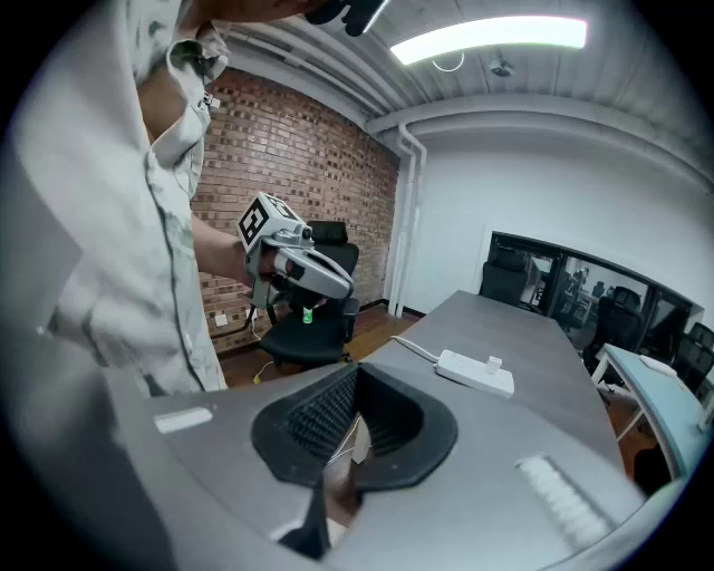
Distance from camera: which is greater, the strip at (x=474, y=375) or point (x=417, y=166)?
point (x=417, y=166)
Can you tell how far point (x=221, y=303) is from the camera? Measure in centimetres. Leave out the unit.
103.7
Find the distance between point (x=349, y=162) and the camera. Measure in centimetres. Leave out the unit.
151.2
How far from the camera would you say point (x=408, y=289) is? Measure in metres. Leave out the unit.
2.246
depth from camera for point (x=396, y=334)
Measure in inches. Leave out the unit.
73.2
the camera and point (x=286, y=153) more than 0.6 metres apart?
Yes.
